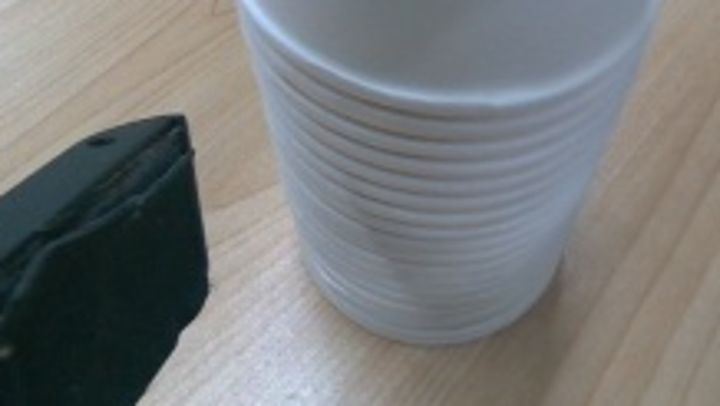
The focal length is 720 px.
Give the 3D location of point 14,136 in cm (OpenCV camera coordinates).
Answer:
(-9.6, -1.9, 22.2)

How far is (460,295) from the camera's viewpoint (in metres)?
0.158

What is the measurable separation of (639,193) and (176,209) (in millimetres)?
150

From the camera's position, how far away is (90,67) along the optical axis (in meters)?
0.235

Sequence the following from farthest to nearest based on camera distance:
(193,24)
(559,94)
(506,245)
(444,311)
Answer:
1. (193,24)
2. (444,311)
3. (506,245)
4. (559,94)

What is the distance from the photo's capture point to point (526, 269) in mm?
158

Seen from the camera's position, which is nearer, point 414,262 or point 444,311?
point 414,262

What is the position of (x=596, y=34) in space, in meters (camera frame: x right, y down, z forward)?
(0.033, -0.024, 0.097)

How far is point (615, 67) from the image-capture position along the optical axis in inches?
4.15

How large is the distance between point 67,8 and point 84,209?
0.193 metres

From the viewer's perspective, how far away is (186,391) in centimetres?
18.2

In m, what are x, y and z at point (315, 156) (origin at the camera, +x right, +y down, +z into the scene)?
(-0.007, -0.008, 0.129)

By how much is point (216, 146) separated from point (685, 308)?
5.49 inches

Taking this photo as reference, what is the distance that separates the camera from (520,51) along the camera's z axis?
94 millimetres

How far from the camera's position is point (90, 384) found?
7.9 centimetres

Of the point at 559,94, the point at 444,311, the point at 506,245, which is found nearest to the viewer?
the point at 559,94

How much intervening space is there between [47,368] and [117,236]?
0.015 meters

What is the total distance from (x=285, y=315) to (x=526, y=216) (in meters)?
0.079

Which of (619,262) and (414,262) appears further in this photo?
(619,262)

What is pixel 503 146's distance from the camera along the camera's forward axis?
0.110m

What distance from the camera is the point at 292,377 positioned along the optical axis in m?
0.182

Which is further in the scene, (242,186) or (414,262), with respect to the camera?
(242,186)
